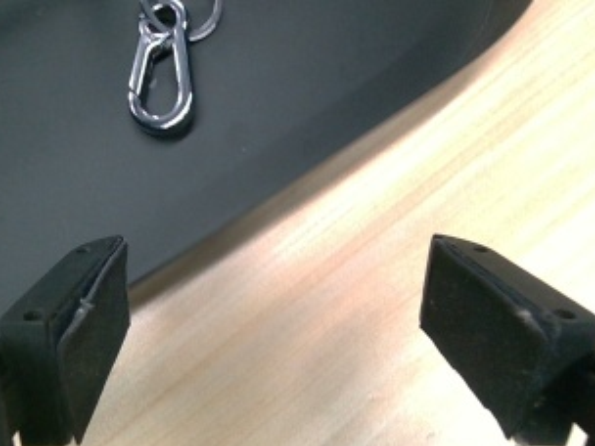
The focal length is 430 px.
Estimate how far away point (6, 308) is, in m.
0.140
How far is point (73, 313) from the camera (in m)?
0.072
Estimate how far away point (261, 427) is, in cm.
14.5
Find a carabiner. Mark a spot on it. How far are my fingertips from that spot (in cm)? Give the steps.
Where the fingertips would meet: pixel (271, 263), depth ≈ 11.4 cm
Carabiner: pixel (167, 124), depth ≈ 15.0 cm
Ahead = object depth − fingertip depth = 15.0 − 11.4 = 3.6 cm
Right of the fingertips ≈ -3.3 cm
Down from the fingertips ≈ -4.7 cm
Total distance = √(ahead² + right² + down²) = √(3.6² + (-3.3)² + (-4.7)²) = 6.8 cm
